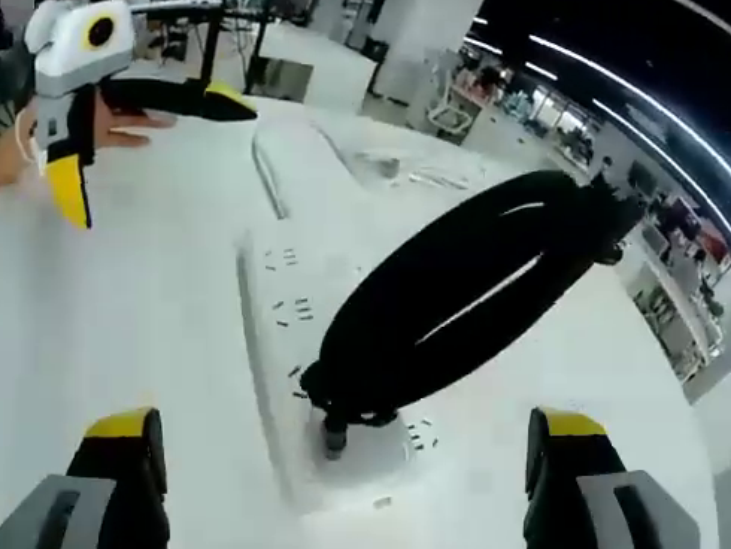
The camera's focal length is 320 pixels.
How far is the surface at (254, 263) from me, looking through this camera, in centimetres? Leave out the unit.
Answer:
21.0
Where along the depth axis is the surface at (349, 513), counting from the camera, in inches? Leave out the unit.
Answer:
5.3
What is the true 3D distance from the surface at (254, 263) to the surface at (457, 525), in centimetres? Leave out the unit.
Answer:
22.3
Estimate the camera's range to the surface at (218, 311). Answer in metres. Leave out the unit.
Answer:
0.196
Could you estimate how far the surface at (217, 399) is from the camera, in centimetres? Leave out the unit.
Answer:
15.5
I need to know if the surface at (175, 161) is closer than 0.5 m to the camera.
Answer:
yes
